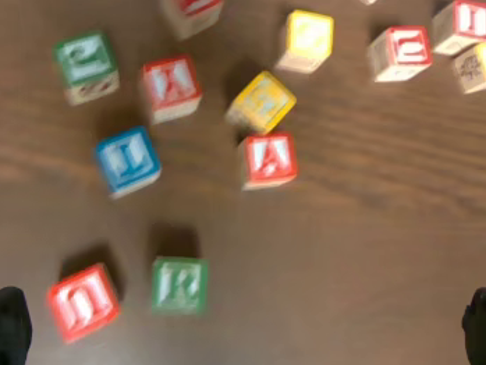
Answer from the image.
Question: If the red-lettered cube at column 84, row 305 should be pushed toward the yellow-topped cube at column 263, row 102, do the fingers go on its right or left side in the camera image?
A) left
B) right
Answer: A) left

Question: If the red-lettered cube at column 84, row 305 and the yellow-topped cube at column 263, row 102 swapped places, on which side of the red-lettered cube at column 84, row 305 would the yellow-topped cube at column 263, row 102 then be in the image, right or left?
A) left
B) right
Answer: A) left

